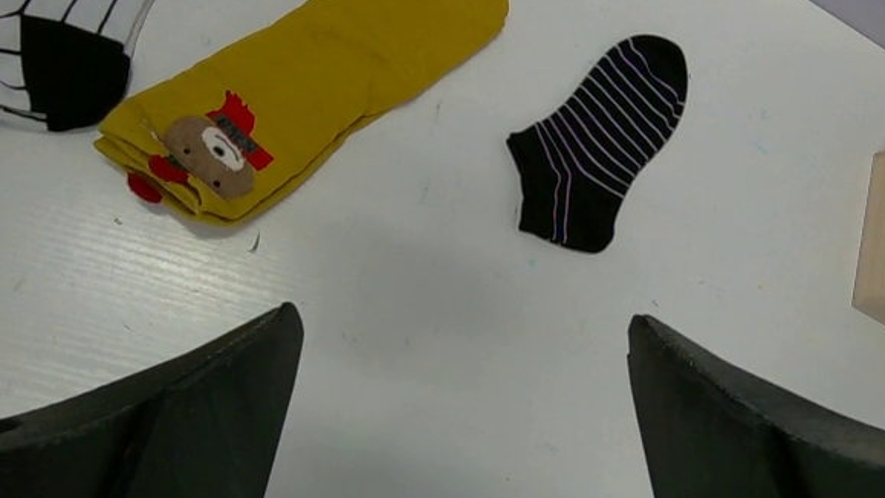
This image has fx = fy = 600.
Depth-wise, along the approach, the sock at x=578, y=159 lies in front of the fingers by 24.5 cm.
In this image, the sock at x=578, y=159 sits on the gripper's right.
